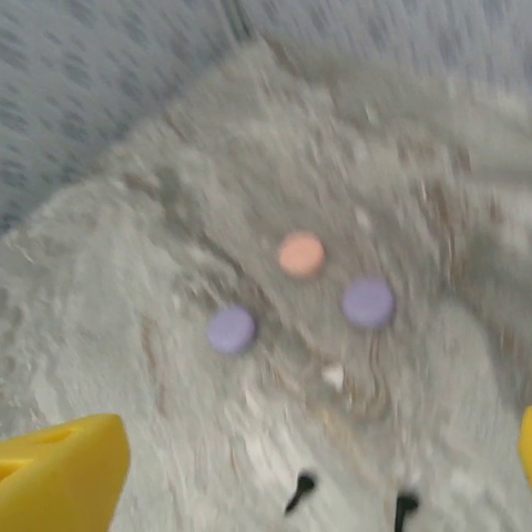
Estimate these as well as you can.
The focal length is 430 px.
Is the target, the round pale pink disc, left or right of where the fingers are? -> Left
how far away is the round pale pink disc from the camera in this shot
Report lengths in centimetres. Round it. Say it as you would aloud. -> Forty-five centimetres
